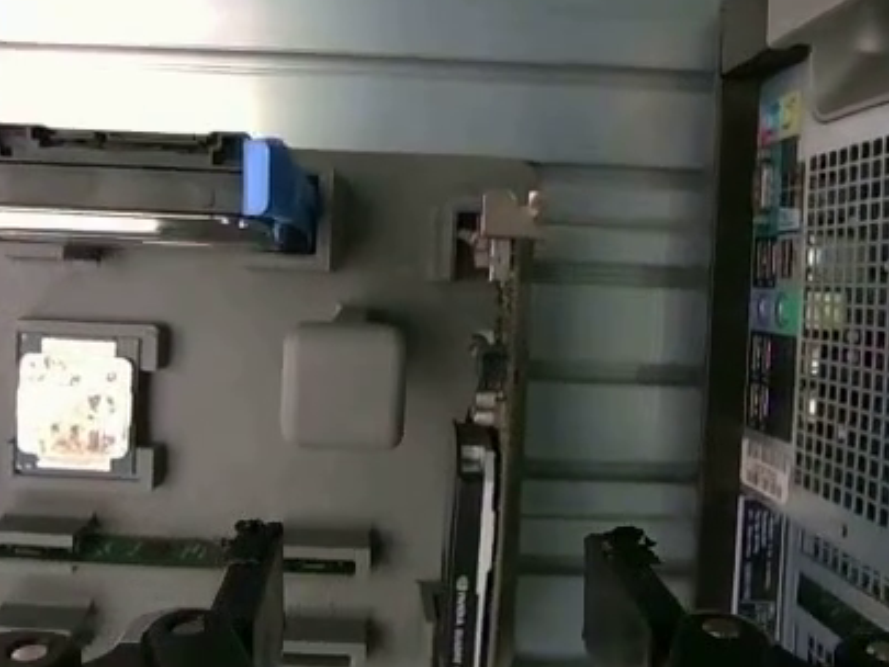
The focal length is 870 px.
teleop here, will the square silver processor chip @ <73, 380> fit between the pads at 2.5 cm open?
No.
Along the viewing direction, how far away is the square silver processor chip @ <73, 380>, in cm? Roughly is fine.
33 cm.
